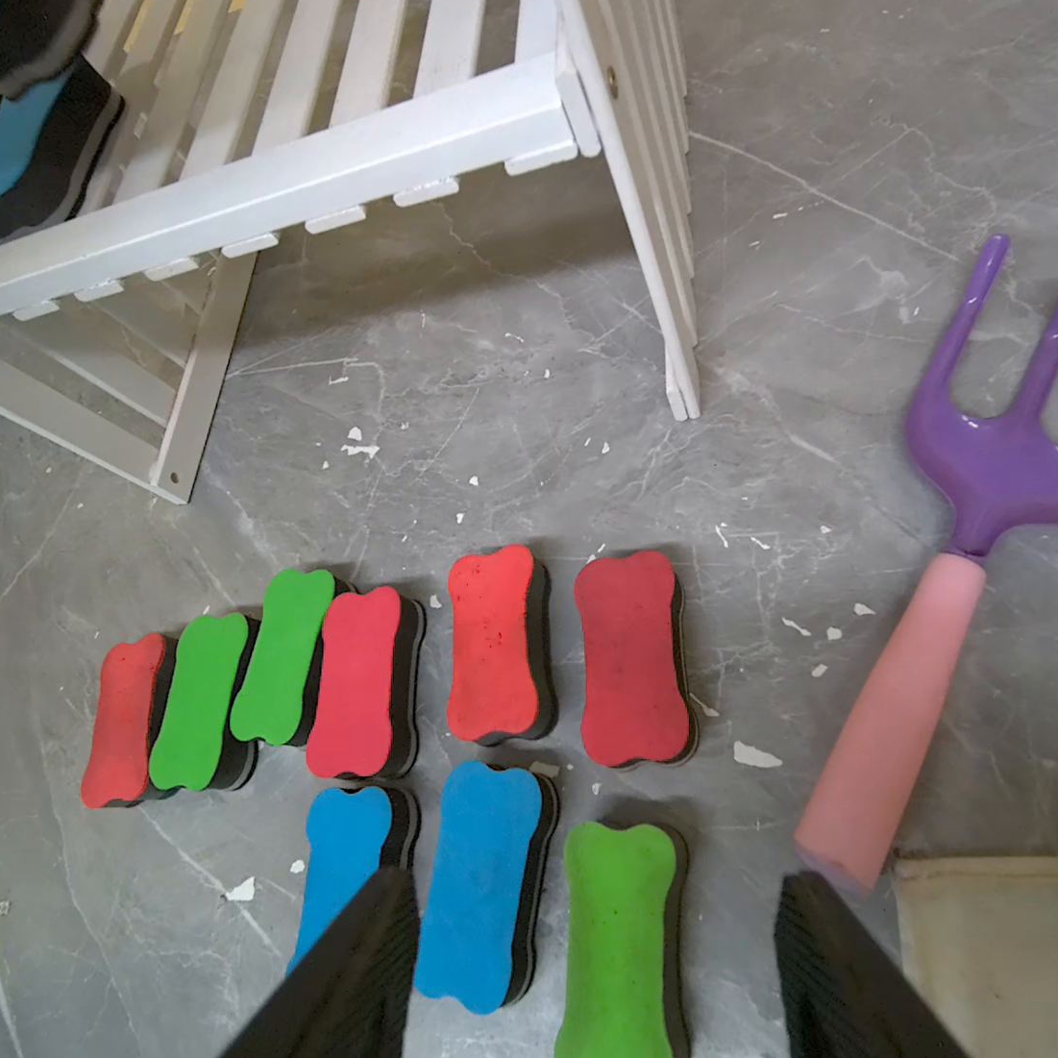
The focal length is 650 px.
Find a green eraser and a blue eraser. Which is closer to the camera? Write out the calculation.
Green eraser: at (625, 1050), depth ~ 18.9 cm
Blue eraser: at (497, 802), depth ~ 23.0 cm
Depths: 18.9 < 23.0
Answer: green eraser
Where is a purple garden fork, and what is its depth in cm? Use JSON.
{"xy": [1009, 478], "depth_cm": 22.2}
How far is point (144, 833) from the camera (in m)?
0.292
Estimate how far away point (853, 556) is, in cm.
23.9
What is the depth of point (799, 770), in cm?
22.0
